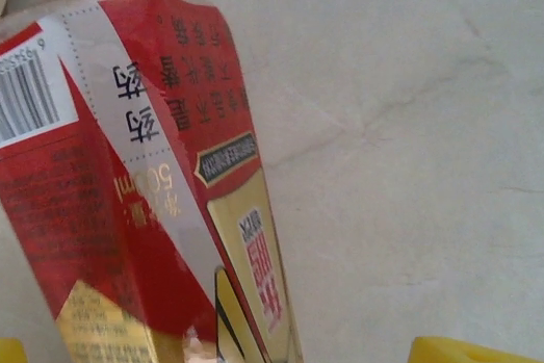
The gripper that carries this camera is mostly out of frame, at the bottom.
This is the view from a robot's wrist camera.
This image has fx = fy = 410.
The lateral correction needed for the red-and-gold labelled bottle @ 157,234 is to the left.
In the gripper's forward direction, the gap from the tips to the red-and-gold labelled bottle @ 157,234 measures 1 centimetre.
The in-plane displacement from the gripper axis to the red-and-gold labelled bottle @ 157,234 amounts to 1.3 cm to the left and 2.8 cm up.
